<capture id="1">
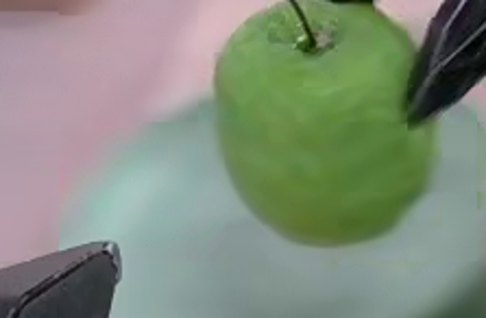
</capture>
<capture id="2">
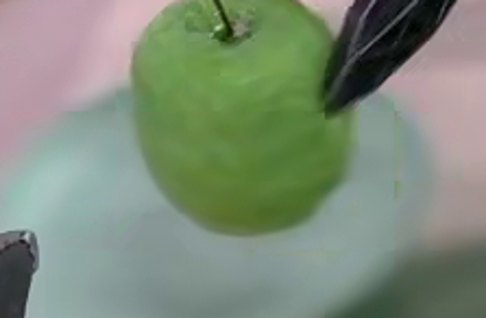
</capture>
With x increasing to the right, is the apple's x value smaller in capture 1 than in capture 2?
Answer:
no
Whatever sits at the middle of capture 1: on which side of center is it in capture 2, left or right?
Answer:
left
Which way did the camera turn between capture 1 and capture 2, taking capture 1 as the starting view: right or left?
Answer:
right
